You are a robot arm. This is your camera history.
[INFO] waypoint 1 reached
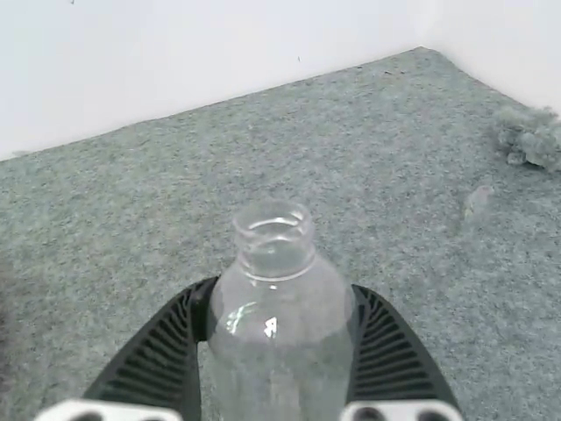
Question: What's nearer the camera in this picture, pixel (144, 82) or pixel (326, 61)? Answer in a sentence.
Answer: Pixel (144, 82) is in front.

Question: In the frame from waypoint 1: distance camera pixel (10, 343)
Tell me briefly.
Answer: 25.7 cm.

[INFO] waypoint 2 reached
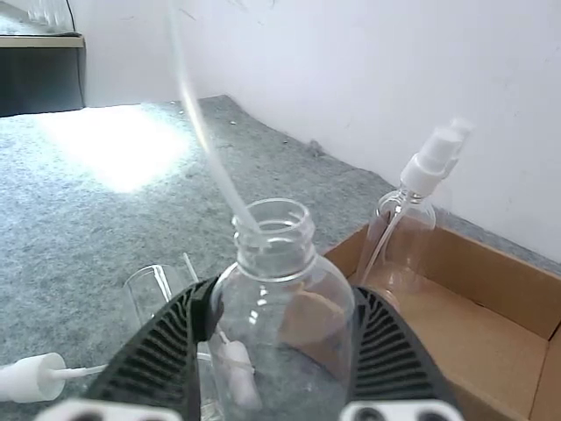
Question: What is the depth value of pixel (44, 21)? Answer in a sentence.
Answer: The camera is 113.7 cm from pixel (44, 21).

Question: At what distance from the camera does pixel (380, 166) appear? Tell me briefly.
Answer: Around 58.6 cm.

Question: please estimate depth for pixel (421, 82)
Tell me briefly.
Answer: Looks like 50.8 cm.

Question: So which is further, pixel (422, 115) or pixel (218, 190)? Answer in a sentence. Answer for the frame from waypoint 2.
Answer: Pixel (422, 115), it's more distant.

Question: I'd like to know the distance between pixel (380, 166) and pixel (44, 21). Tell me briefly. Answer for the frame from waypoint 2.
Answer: Roughly 111.6 cm in a straight line.

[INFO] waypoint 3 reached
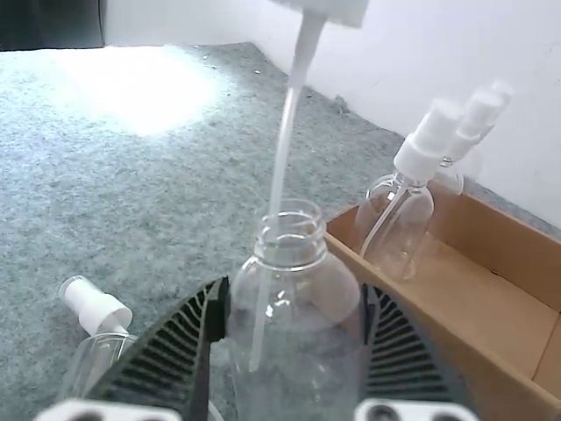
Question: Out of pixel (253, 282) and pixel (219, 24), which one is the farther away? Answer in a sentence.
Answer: I think pixel (219, 24).

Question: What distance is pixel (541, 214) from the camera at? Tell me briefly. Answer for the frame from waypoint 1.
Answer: Roughly 29.6 cm.

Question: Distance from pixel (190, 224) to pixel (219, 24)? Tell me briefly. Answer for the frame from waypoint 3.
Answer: ~68.1 cm

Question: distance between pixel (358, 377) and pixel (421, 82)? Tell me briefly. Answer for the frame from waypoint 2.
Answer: Looks like 48.8 cm.

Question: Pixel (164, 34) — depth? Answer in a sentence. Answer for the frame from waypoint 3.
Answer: It's 110.9 cm away.

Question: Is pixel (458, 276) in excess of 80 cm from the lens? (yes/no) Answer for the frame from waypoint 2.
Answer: No

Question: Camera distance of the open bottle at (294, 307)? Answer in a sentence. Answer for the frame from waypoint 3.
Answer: The camera is 12.3 cm from the open bottle at (294, 307).

